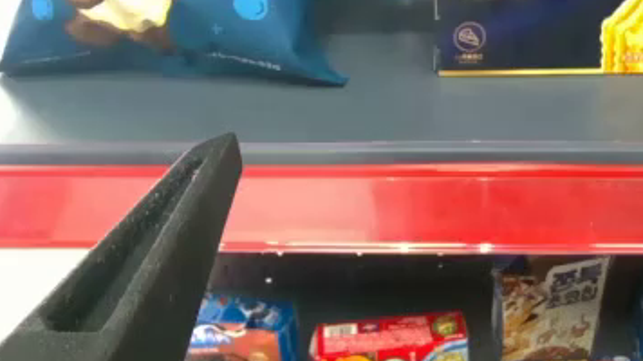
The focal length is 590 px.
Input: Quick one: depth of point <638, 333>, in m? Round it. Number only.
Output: 0.61
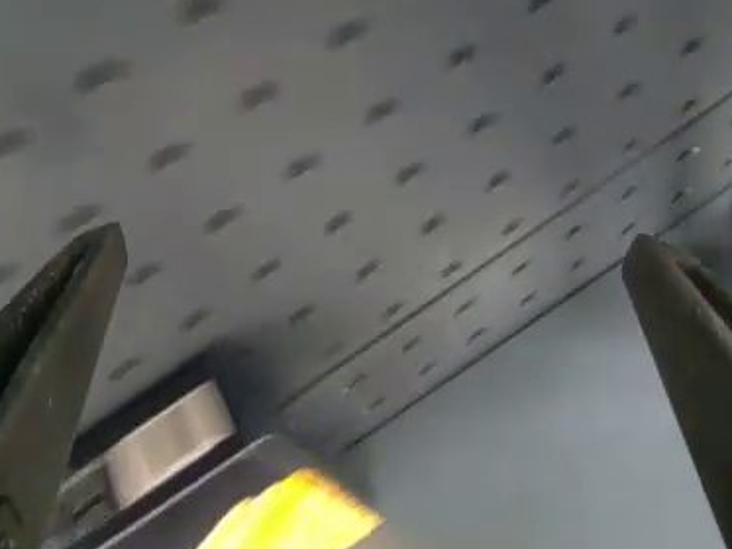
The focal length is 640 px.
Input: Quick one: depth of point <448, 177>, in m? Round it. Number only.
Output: 0.20
